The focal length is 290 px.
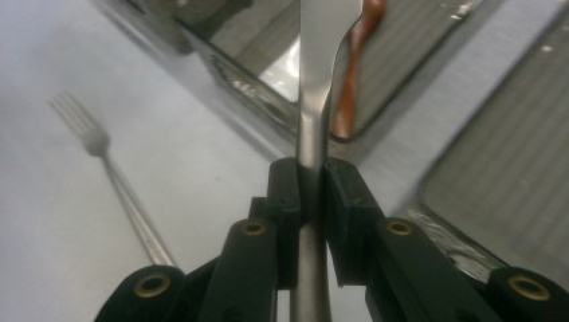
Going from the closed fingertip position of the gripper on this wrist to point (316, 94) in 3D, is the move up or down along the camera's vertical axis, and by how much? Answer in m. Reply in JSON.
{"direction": "up", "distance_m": 0.026}

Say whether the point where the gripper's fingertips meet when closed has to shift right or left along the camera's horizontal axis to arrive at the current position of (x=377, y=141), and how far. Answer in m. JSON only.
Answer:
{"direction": "right", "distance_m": 0.063}

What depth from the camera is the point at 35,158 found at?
26.4 centimetres

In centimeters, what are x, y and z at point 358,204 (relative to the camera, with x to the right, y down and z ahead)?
(1.7, 1.0, 6.7)

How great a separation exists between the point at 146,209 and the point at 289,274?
19.6 cm

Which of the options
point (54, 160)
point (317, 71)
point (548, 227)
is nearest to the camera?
point (317, 71)

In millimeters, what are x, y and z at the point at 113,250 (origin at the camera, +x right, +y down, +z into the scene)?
(-132, 69, 225)

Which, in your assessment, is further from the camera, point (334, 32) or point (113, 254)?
point (113, 254)

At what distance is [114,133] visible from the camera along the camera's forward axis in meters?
0.261

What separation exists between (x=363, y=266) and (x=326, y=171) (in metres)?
0.028

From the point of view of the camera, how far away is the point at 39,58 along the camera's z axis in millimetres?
304

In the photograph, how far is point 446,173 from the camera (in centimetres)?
20.8

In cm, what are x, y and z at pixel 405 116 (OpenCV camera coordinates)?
(9.5, -3.5, 22.8)

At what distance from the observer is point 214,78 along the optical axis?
0.255m

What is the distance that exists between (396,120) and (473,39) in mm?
99

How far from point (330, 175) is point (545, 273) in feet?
0.623

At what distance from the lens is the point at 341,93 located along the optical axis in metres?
0.232

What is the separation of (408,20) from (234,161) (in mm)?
195

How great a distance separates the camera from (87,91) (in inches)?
11.06

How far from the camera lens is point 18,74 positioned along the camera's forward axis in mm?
301

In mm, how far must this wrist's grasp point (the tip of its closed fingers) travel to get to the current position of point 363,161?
120

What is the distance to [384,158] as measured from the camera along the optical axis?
21.9cm

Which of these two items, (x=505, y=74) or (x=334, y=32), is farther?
(x=505, y=74)

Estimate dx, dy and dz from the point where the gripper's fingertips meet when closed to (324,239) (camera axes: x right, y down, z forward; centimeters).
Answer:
(0.3, 1.7, -2.3)

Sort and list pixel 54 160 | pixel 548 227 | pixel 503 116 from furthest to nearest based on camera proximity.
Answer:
pixel 54 160 > pixel 503 116 > pixel 548 227

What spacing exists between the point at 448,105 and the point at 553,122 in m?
0.070
